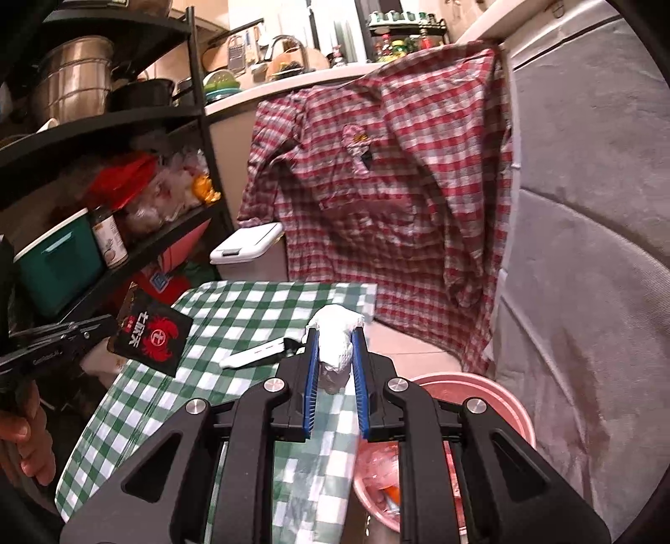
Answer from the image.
lens-to-point at <317, 257> distance: 91cm
depth of the black snack packet at <148, 337>: 20cm
the crumpled white tissue at <335, 334> camera range: 12cm
depth reading for the point at <350, 99>: 56cm
the point at <318, 408> or the point at <160, 380> farther away: The point at <160, 380>
